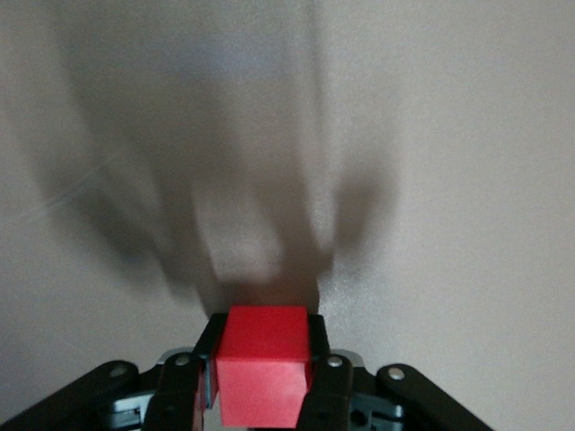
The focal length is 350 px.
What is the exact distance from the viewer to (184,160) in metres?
0.14

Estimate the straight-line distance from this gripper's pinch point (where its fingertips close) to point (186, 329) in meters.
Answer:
0.04

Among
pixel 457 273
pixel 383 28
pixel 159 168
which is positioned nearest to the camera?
pixel 383 28

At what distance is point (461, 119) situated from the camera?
131mm

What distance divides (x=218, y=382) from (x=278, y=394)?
22 mm

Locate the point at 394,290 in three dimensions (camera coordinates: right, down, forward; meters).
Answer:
(0.049, 0.033, 0.162)

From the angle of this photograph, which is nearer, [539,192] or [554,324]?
[539,192]

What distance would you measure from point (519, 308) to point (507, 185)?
66 mm

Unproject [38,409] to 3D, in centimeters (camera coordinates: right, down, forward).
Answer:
(-6.8, 5.1, 9.3)

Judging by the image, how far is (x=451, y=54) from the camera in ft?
0.40

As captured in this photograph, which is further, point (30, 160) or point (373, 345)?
point (373, 345)

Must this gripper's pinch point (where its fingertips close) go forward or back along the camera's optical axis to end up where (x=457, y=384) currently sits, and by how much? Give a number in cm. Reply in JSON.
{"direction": "forward", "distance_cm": 2.3}

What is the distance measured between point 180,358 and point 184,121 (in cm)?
8.5

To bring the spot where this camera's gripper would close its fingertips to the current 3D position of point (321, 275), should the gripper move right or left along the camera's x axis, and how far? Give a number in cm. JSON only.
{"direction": "right", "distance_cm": 2.4}

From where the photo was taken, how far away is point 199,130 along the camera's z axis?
0.430 feet

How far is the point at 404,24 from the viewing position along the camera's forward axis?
0.379 feet

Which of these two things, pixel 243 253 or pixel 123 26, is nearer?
pixel 123 26

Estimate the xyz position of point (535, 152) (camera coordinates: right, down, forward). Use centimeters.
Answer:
(9.7, -2.7, 13.6)

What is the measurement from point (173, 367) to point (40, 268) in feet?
0.29

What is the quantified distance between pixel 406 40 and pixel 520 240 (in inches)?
3.92

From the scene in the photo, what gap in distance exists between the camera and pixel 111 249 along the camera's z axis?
151 mm

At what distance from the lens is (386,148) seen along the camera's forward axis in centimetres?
13.5

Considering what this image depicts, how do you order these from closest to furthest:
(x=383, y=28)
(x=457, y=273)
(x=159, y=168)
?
(x=383, y=28), (x=159, y=168), (x=457, y=273)

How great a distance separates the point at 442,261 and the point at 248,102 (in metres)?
0.11

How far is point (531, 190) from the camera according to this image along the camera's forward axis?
0.468ft

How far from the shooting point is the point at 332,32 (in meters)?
0.12

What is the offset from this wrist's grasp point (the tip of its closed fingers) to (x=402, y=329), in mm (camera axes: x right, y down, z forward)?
(66, -7, 7)
